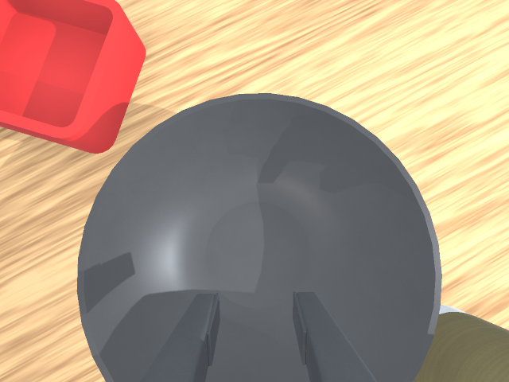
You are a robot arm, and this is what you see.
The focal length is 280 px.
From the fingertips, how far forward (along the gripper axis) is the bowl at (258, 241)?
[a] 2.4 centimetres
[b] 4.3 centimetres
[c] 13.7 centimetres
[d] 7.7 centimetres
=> [d] 7.7 centimetres
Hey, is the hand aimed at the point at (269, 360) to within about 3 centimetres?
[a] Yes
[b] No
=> [b] No
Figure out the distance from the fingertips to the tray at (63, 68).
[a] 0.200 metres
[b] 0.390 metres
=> [a] 0.200 metres
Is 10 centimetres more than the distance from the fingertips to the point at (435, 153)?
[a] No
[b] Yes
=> [a] No
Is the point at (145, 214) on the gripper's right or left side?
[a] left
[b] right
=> [a] left
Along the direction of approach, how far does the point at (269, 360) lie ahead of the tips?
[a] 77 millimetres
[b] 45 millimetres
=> [b] 45 millimetres
